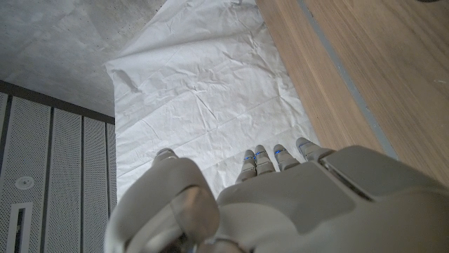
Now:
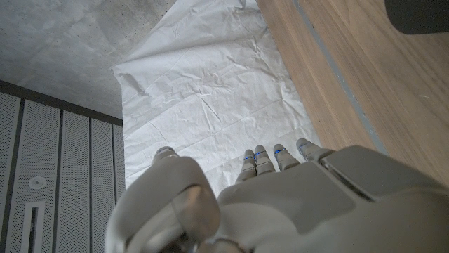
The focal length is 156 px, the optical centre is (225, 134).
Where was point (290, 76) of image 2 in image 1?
[287, 73]
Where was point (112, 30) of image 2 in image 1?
[105, 25]
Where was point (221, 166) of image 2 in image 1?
[216, 165]
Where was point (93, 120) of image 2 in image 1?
[86, 118]
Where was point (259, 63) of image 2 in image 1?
[255, 59]
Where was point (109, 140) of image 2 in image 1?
[103, 139]
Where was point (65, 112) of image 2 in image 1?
[56, 109]
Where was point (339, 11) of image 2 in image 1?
out of view
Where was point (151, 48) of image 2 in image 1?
[145, 44]
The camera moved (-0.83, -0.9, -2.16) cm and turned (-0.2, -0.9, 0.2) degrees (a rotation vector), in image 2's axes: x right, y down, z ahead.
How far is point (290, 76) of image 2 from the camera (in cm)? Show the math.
Match in image 1: (287, 73)
Lens distortion: small, but non-square pixels can throw off triangulation
Depth ~ 57.5 cm
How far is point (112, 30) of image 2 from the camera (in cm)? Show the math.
Match in image 1: (105, 25)
Lens distortion: small, but non-square pixels can throw off triangulation
Depth ~ 90.3 cm
